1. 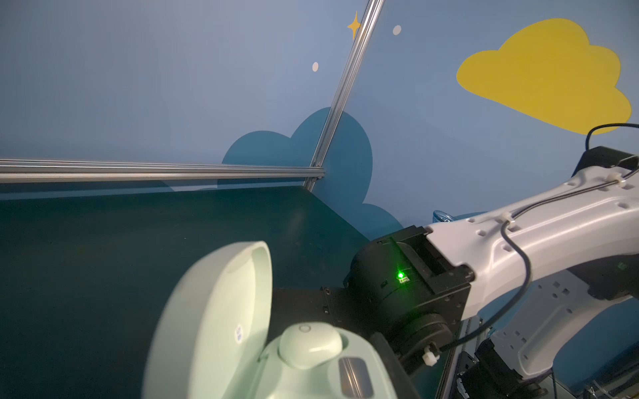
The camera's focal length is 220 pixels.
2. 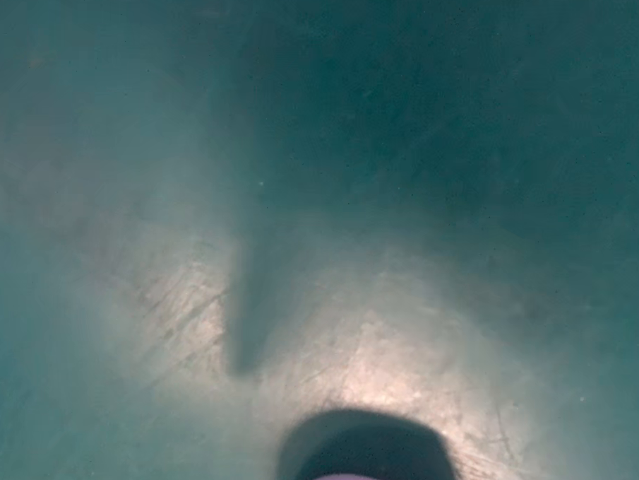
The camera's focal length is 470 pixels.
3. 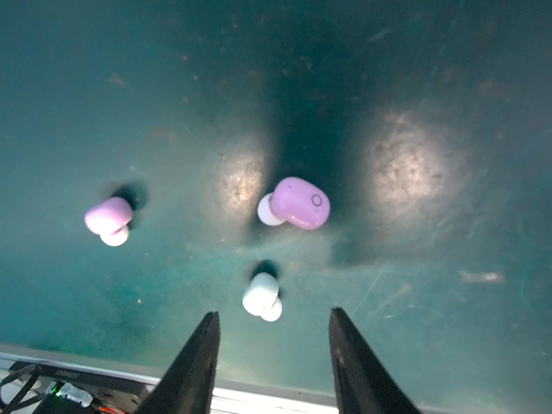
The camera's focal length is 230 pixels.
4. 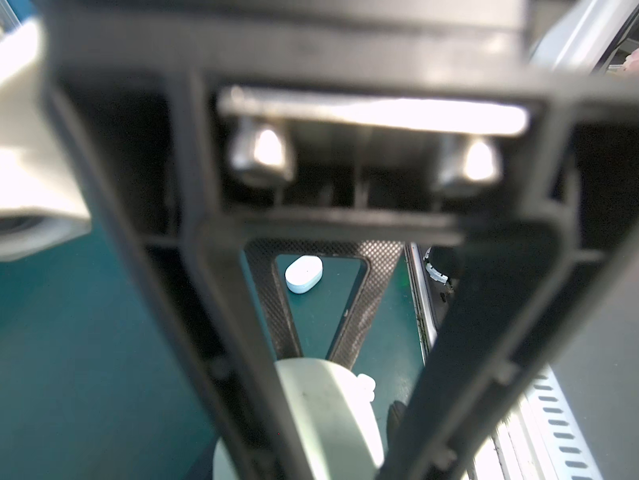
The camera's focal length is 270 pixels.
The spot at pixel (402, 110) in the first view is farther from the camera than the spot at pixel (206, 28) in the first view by 244mm.
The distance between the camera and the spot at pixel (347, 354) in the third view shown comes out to 78mm.
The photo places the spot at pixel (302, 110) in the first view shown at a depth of 763mm.
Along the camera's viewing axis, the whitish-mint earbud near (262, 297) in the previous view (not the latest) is 113mm out.
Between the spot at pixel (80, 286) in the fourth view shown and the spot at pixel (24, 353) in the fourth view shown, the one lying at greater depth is the spot at pixel (80, 286) in the fourth view shown.
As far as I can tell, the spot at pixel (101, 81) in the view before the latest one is 83mm from the camera.
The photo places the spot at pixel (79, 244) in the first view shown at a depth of 387mm.
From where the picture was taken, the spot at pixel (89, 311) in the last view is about 371mm away.
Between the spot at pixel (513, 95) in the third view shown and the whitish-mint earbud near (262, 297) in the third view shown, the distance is 112mm.
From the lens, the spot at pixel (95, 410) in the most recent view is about 280mm away.
